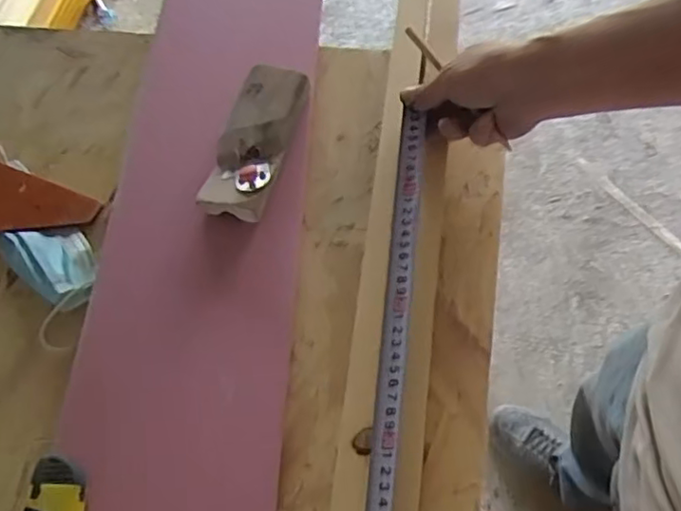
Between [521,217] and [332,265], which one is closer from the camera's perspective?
[332,265]

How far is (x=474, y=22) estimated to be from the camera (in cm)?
173.0

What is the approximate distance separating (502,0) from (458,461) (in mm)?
1632

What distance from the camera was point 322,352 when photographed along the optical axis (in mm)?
495

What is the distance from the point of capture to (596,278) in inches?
52.84

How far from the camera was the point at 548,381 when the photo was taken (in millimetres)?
1262

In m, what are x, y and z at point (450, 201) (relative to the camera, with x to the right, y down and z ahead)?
(0.095, -0.046, 0.536)

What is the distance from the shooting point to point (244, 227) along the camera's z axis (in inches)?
21.76

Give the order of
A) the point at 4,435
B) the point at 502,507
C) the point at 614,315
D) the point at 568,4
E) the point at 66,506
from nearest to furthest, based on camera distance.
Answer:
the point at 66,506, the point at 4,435, the point at 502,507, the point at 614,315, the point at 568,4

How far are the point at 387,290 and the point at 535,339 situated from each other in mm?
925

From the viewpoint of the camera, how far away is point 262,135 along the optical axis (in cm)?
56.0

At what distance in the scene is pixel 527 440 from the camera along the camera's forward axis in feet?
3.781

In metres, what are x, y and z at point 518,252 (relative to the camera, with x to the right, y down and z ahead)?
(0.404, -0.007, 1.405)

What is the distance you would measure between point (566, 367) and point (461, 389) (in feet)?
2.942

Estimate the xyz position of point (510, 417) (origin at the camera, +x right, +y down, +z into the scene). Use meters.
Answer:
(0.329, 0.314, 1.195)

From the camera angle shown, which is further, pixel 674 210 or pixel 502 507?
pixel 674 210

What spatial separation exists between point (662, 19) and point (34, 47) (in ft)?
2.011

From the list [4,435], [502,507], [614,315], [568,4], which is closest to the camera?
[4,435]

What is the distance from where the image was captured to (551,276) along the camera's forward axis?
4.469 ft

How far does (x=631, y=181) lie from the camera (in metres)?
1.448

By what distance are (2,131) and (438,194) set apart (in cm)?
43.2

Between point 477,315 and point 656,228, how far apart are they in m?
1.085

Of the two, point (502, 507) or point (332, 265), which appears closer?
point (332, 265)
